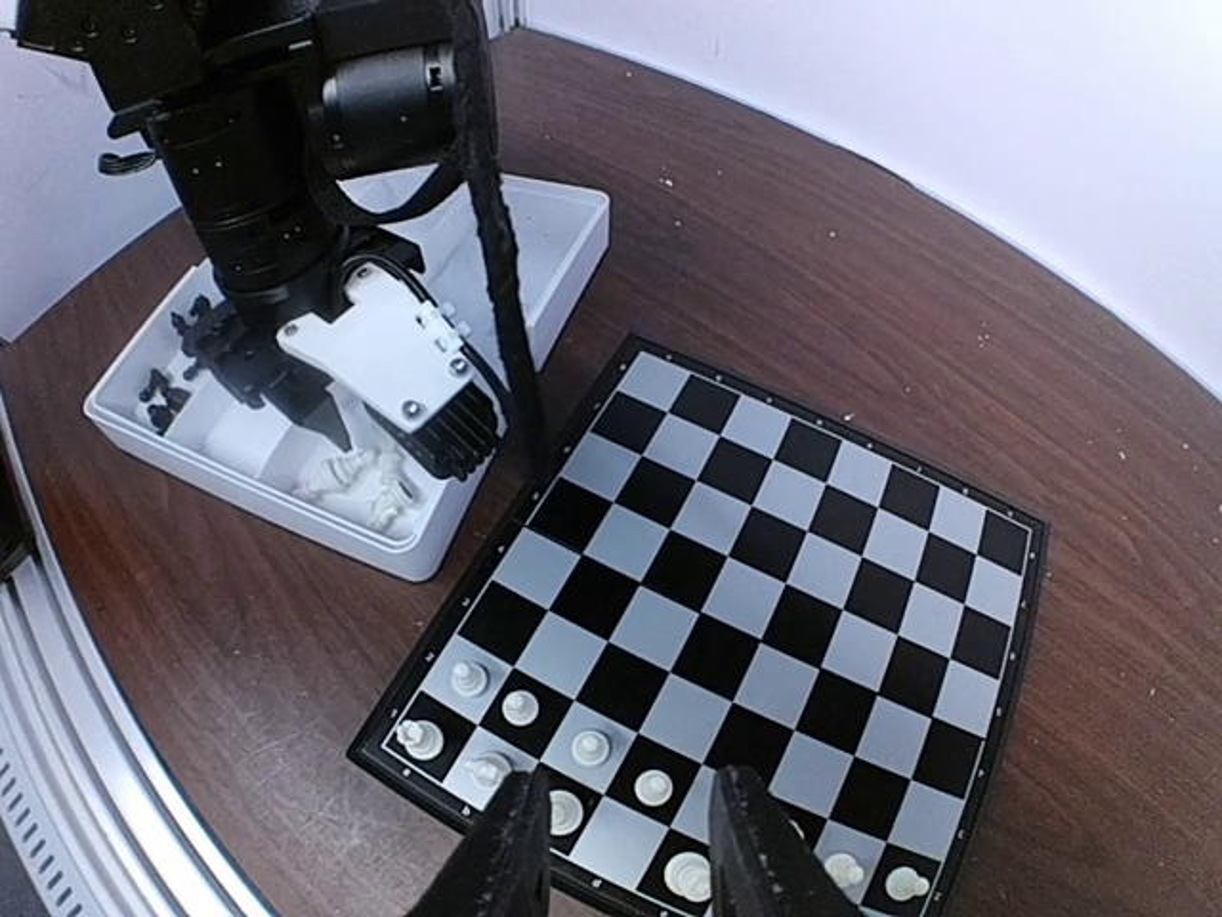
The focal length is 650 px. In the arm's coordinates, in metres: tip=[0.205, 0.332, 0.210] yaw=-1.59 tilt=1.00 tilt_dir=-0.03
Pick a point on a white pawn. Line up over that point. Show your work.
White pawn: at (905, 887)
Going straight down, the gripper lands at: (622, 821)
Offset right in the picture ≈ 0.124 m
Offset up in the picture ≈ -0.043 m
Picture right, in the arm's axes = (cos(yaw), sin(yaw)) = (cos(-1.59), sin(-1.59)) = (-0.019, -1.000)
Picture up, in the arm's axes = (-sin(yaw), cos(yaw)) = (1.000, -0.019)
Move = offset right · picture right + offset up · picture up = 0.124 · (-0.019, -1.000) + (-0.043) · (1.000, -0.019) = (-0.045, -0.123) m
New position = tip + move = (0.205, 0.332) + (-0.045, -0.123) = (0.160, 0.209) m
Length of the move = √((-0.045)² + (-0.123)²) = 0.131 m
Lined up before moving (within 0.02 m)? 0.131 ≥ 0.02, so no
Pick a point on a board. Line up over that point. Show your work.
Board: at (736, 583)
Going straight down, the gripper lands at: (622, 821)
Offset right in the picture ≈ 0.055 m
Offset up in the picture ≈ 0.110 m
Picture right, in the arm's axes = (cos(yaw), sin(yaw)) = (cos(-1.59), sin(-1.59)) = (-0.019, -1.000)
Picture up, in the arm's axes = (-sin(yaw), cos(yaw)) = (1.000, -0.019)
Move = offset right · picture right + offset up · picture up = 0.055 · (-0.019, -1.000) + 0.110 · (1.000, -0.019) = (0.109, -0.057) m
New position = tip + move = (0.205, 0.332) + (0.109, -0.057) = (0.314, 0.275) m
Length of the move = √(0.109² + (-0.057)²) = 0.123 m
Lined up before moving (within 0.02 m)? 0.123 ≥ 0.02, so no
